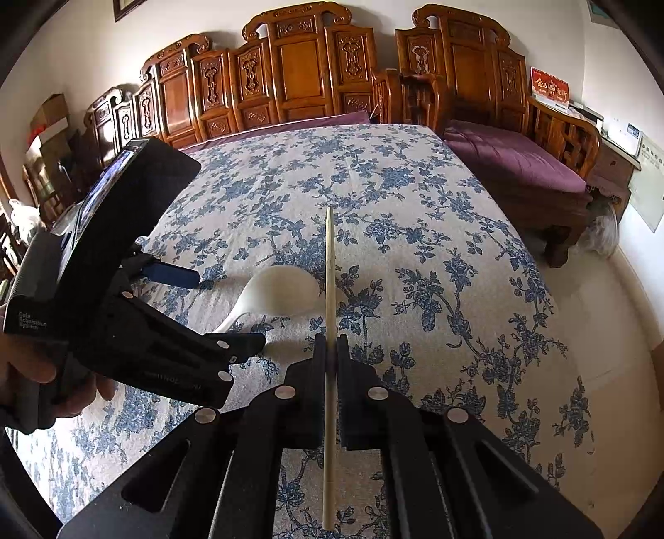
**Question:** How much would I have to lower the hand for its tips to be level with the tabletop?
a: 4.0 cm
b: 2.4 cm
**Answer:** a

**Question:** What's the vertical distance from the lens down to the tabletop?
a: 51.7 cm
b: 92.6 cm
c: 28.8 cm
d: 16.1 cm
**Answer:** d

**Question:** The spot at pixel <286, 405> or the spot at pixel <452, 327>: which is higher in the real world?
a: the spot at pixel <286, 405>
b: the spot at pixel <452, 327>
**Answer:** a

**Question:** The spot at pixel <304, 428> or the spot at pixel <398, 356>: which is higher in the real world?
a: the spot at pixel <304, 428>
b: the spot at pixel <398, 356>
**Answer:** a

